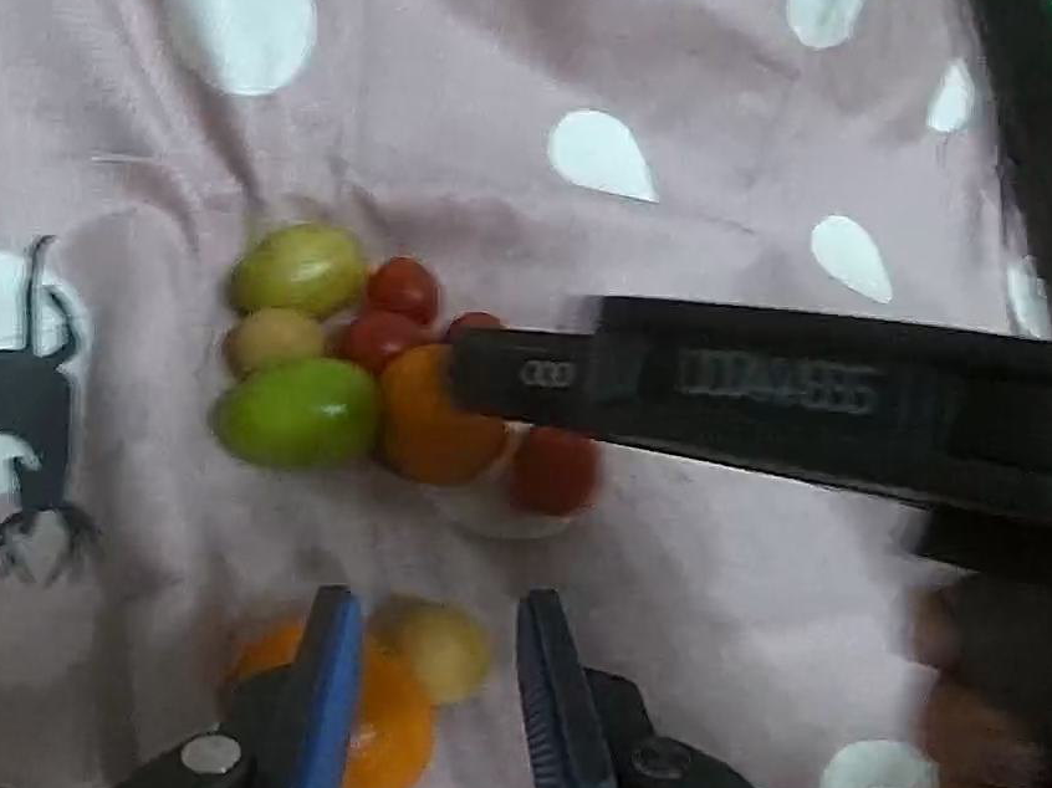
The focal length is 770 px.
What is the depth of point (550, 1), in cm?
30.4
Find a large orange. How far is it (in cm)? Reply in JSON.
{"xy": [433, 441], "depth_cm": 21.3}
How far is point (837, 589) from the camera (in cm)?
25.5
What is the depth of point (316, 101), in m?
0.26
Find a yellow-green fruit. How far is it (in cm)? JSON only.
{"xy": [260, 341], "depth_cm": 22.3}
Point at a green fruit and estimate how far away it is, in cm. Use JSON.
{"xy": [309, 413], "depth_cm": 20.8}
